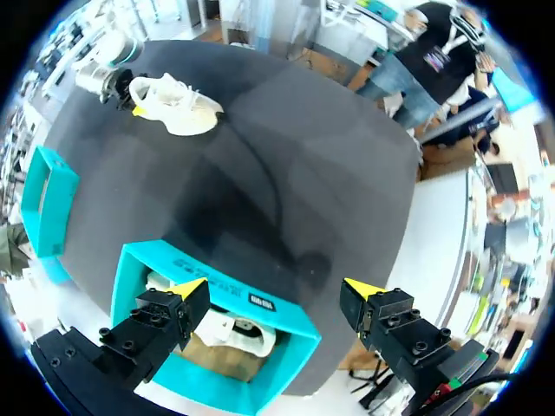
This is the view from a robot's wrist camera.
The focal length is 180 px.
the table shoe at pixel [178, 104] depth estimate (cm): 31
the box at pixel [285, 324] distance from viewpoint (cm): 26
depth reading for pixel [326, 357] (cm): 39
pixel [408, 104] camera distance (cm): 67
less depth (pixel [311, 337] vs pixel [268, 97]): pixel [311, 337]
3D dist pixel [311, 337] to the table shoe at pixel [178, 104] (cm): 54
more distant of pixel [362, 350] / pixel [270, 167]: pixel [362, 350]
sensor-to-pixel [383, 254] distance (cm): 44
